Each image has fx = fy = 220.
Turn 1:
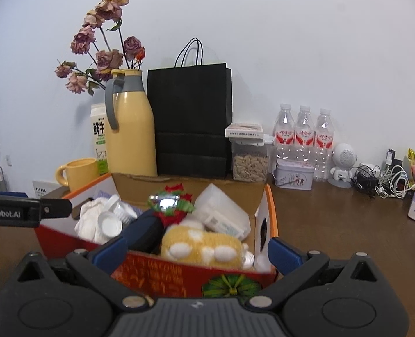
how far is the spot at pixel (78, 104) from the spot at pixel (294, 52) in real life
As the crow flies, the spot at pixel (294, 52) to the spot at pixel (78, 104) is 35.4 inches.

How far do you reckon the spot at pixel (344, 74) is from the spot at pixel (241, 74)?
The Euclidean distance from the spot at pixel (344, 74) to the spot at pixel (241, 74) measures 13.7 inches.

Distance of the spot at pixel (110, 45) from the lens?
In this image, the depth of the spot at pixel (110, 45) is roughly 28.1 inches.

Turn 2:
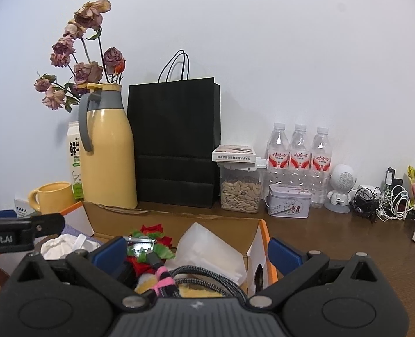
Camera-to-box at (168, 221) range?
In camera coordinates, the box at (168, 221) has a depth of 13.3 inches.

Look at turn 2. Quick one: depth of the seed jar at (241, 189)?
The estimated depth of the seed jar at (241, 189) from the camera is 20.4 inches.

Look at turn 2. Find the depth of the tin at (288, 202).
From the lens, the tin at (288, 202) is about 19.4 inches away.

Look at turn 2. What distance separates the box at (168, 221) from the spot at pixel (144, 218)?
A straight line from the box at (168, 221) to the spot at pixel (144, 218) would be 1.7 inches long.

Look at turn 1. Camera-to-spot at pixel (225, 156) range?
The distance from the camera to the spot at pixel (225, 156) comes out to 23.9 inches.

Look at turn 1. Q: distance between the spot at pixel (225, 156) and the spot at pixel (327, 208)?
A straight line from the spot at pixel (225, 156) to the spot at pixel (327, 208) would be 12.1 inches long.

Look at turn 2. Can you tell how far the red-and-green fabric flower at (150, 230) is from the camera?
The estimated depth of the red-and-green fabric flower at (150, 230) from the camera is 9.3 inches.

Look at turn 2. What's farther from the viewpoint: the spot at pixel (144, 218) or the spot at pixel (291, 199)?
Checking the spot at pixel (144, 218) against the spot at pixel (291, 199), the farther from the camera turns out to be the spot at pixel (291, 199).

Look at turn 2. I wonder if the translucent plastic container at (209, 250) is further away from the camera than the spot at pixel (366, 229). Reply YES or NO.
NO

